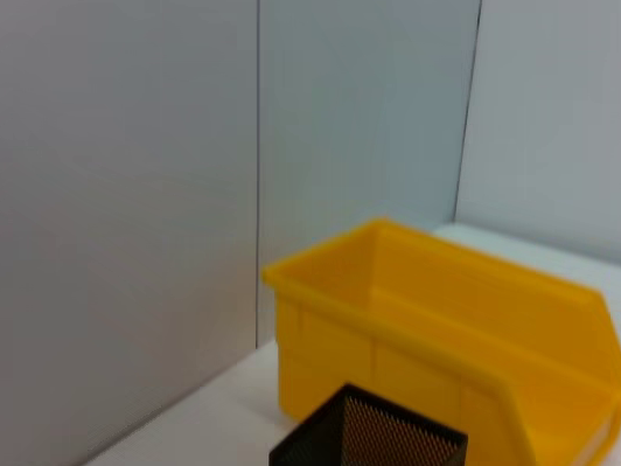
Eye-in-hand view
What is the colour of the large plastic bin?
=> Yellow-orange
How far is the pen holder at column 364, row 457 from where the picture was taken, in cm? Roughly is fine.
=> 40 cm
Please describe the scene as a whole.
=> A large open plastic bin rests on a white surface enclosed by plain, pale panels. The top of a black mesh container is visible at the bottom edge of the view. The image is somewhat blurred, and no objects can be seen inside the bin.
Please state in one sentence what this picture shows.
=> The picture shows an open plastic bin on a white surface, with part of a dark mesh container in front of it.
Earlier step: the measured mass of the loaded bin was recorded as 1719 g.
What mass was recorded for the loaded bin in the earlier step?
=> 1719 g
